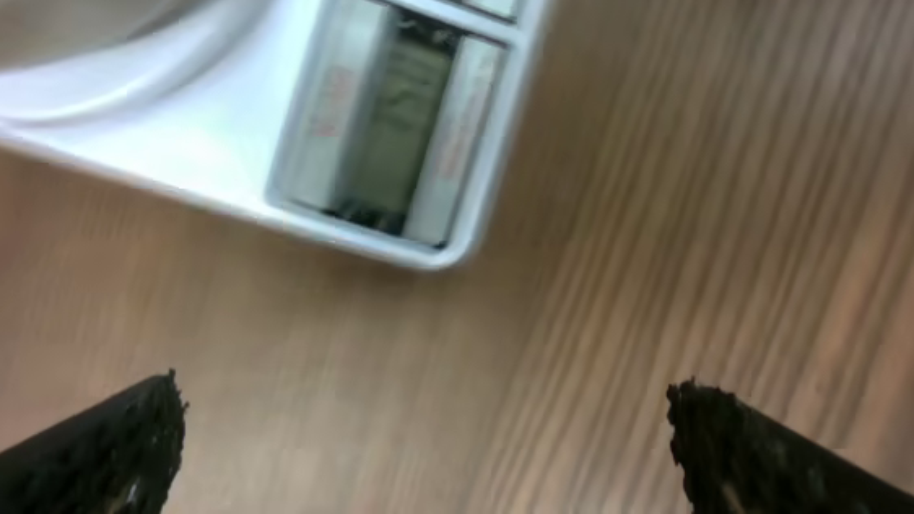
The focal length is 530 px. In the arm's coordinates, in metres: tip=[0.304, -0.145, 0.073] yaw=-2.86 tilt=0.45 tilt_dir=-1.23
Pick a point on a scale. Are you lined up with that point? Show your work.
Scale: pixel (306, 108)
Where the gripper would land: (443, 321)
Offset right in the image ≈ -0.041 m
Offset up in the image ≈ 0.066 m
Image right, in the arm's axes = (cos(yaw), sin(yaw)) = (cos(-2.86), sin(-2.86)) = (-0.961, -0.278)
Image up, in the arm's axes = (-sin(yaw), cos(yaw)) = (0.278, -0.961)
Move = offset right × image right + offset up × image up = -0.041 × (-0.961, -0.278) + 0.066 × (0.278, -0.961) = (0.058, -0.052) m
Goal = tip + move = (0.304, -0.145) + (0.058, -0.052) = (0.362, -0.197) m
Distance to move = √(0.058² + (-0.052)²) = 0.078 m
Lined up (within 0.02 m)? 0.078 ≥ 0.02, so no
